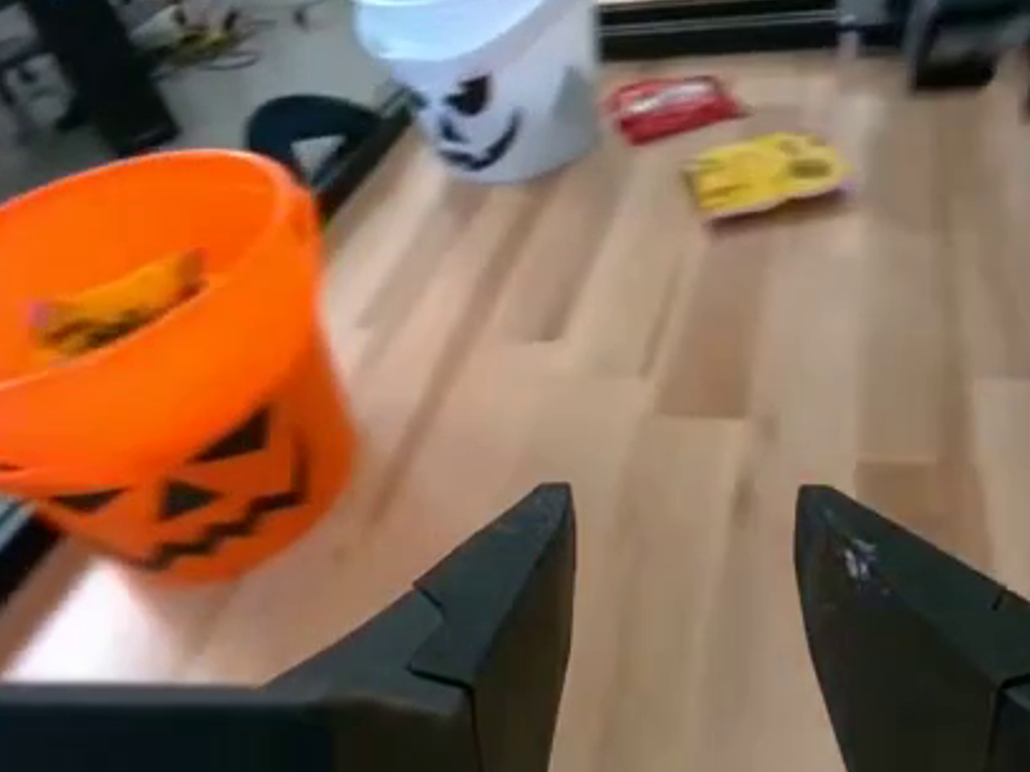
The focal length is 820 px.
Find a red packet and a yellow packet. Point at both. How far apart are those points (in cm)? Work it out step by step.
Red packet: at (660, 109), depth ≈ 53.5 cm
Yellow packet: at (751, 175), depth ≈ 45.4 cm
Difference in the image plane ≈ 7.9 cm
Depth difference = 53.5 - 45.4 = 8.1 cm
Distance = √(difference in the image plane² + depth difference²) = √(7.9² + 8.1²) = 11.3 cm
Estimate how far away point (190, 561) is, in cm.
30.0
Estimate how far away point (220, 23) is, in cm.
375.3
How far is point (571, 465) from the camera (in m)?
0.327
